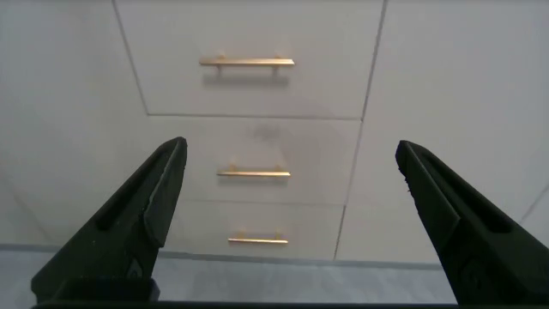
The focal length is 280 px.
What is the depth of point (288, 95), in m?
0.454
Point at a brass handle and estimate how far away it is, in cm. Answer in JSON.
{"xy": [220, 61], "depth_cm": 41.9}
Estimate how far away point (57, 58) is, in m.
0.435
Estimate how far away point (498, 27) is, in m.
0.372
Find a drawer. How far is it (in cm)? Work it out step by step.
Position in the image: (315, 33)
Opposite edges: (132, 55), (370, 59)
Span in pixels = sqrt((370 - 132)^2 + (59 - 55)^2) = 238 px
Physical span ≈ 35.9 cm
Depth = focal length * physical span / span in pixels = 280 * 35.9 / 238 = 42.2 cm
